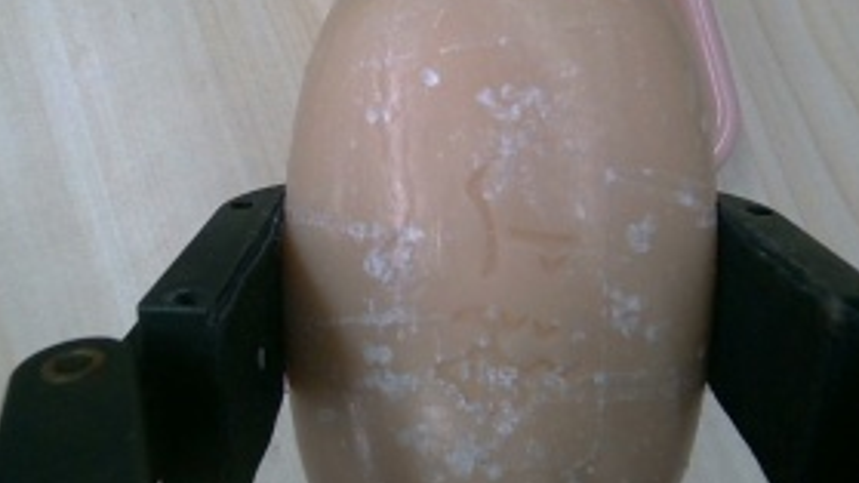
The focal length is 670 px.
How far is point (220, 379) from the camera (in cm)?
6.5
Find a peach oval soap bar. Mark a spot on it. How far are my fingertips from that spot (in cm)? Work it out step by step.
Where the fingertips would meet: pixel (476, 220), depth: about 11.2 cm
Peach oval soap bar: pixel (500, 207), depth: about 6.8 cm
Ahead = object depth - fingertip depth = 6.8 - 11.2 = -4.4 cm
Right of the fingertips: about -0.1 cm
Down from the fingertips: about -0.4 cm
Distance = sqrt(ahead^2 + right^2 + down^2) = sqrt((-4.4)^2 + (-0.1)^2 + (-0.4)^2) = 4.4 cm
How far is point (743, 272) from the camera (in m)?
0.08
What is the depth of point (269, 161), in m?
0.20
